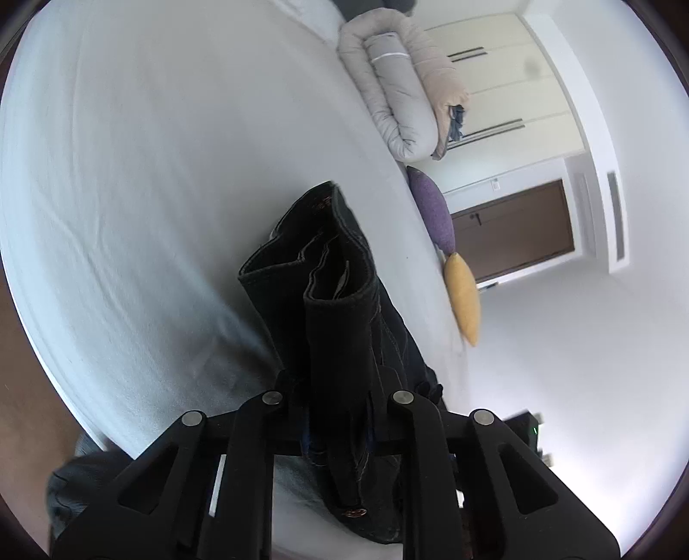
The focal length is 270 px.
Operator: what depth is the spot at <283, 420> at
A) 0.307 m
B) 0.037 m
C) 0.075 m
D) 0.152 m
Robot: C
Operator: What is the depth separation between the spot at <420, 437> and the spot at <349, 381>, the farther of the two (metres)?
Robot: 0.022 m
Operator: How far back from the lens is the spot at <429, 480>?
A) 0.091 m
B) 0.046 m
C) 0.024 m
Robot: B
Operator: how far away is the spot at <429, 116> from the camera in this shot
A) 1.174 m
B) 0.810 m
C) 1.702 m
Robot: B
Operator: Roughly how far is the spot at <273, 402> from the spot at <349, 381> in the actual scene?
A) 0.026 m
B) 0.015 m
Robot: A
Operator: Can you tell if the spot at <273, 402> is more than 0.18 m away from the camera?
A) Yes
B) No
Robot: B
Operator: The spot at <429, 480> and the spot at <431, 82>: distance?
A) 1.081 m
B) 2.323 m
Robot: A
